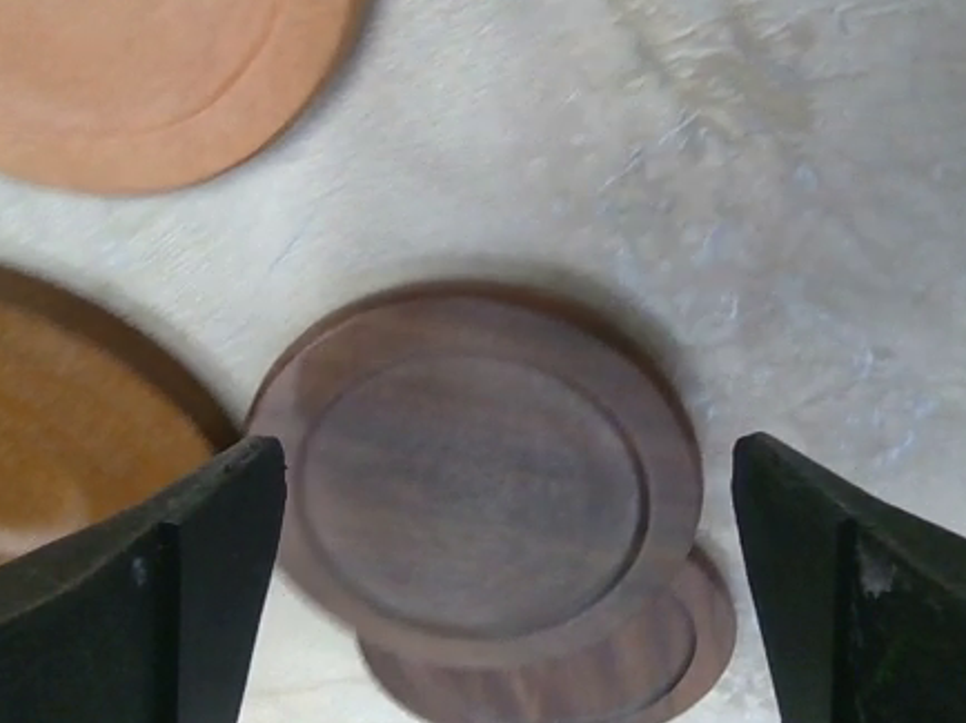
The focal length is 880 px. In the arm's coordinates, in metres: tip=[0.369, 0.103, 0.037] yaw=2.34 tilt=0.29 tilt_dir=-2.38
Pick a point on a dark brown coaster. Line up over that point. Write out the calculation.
Dark brown coaster: pixel (495, 466)
Where the gripper would land: (506, 396)
Offset right in the image ~ -0.003 m
Offset up in the image ~ -0.016 m
Image right, in the arm's axes = (cos(yaw), sin(yaw)) = (cos(2.34), sin(2.34)) = (-0.696, 0.718)
Image up, in the arm's axes = (-sin(yaw), cos(yaw)) = (-0.718, -0.696)
Move = offset right * image right + offset up * image up = -0.003 * (-0.696, 0.718) + (-0.016) * (-0.718, -0.696) = (0.014, 0.009) m
Goal = tip + move = (0.369, 0.103) + (0.014, 0.009) = (0.383, 0.112) m
Length of the move = sqrt(0.014**2 + 0.009**2) = 0.017 m
Lined up before the move (within 0.02 m)? 0.017 < 0.02, so yes
